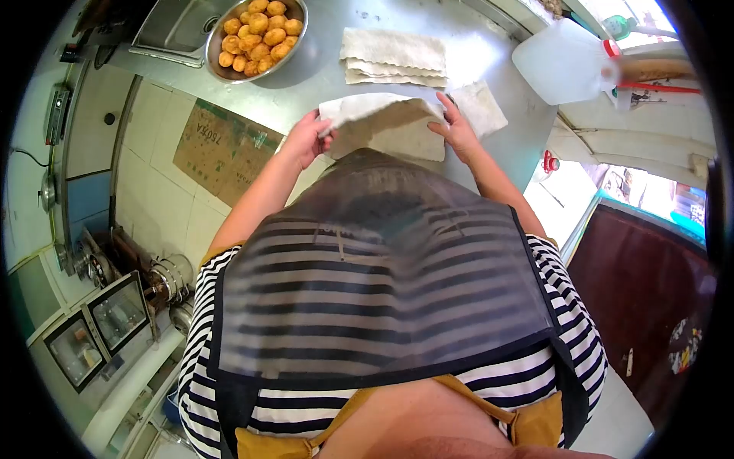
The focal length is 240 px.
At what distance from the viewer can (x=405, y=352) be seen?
0.121 m

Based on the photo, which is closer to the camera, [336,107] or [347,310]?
[347,310]

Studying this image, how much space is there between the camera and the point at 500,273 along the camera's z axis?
16.0cm

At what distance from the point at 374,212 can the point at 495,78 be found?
0.527 meters

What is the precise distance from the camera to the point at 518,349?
4.43 inches

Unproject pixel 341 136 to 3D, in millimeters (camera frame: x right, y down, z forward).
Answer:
(-51, -180, 511)

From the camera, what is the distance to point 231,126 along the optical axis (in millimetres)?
1184

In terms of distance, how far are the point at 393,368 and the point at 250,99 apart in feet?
1.995

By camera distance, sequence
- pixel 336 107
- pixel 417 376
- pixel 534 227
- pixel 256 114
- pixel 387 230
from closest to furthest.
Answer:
pixel 417 376, pixel 387 230, pixel 534 227, pixel 336 107, pixel 256 114

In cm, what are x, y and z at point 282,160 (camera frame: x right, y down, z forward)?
(-13.1, -9.1, 35.9)

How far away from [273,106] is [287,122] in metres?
0.058

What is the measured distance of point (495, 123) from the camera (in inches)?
18.83

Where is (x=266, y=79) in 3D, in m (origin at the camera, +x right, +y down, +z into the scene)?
(-0.242, -0.339, 0.479)

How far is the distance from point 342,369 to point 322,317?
4.0cm

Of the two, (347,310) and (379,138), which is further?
(379,138)

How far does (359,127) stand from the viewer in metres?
0.500

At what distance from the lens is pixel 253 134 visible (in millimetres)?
1186

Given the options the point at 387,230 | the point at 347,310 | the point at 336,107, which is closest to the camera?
the point at 347,310

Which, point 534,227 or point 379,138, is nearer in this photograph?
point 534,227

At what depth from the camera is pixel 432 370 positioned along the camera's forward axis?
111 mm

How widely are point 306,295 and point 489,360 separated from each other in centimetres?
13.4

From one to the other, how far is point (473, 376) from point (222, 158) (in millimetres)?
1529

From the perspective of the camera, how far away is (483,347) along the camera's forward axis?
11.7cm
